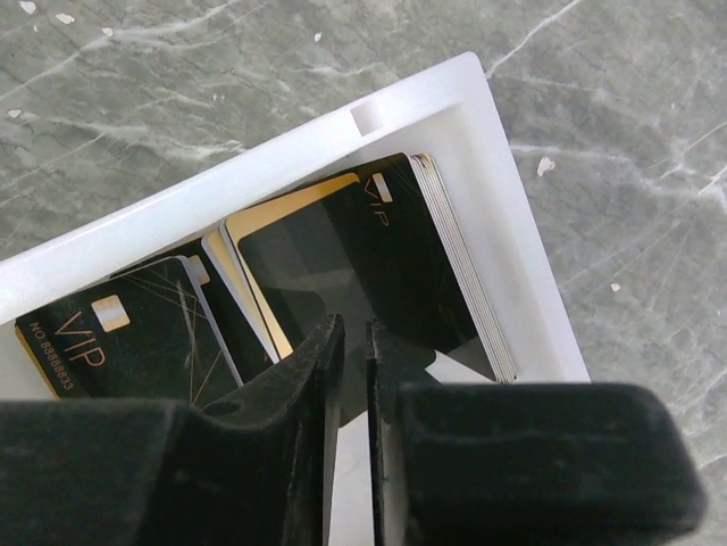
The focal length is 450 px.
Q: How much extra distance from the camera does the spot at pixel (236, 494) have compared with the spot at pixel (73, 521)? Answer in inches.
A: 0.9
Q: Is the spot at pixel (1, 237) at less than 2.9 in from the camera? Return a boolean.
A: false
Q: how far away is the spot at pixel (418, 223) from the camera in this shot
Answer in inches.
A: 5.9
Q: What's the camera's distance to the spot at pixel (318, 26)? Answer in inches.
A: 6.8
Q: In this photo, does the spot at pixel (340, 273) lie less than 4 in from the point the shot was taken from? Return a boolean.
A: false
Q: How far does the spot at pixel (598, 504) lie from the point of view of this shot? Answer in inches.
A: 1.1
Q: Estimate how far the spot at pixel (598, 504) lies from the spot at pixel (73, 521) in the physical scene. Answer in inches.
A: 1.4
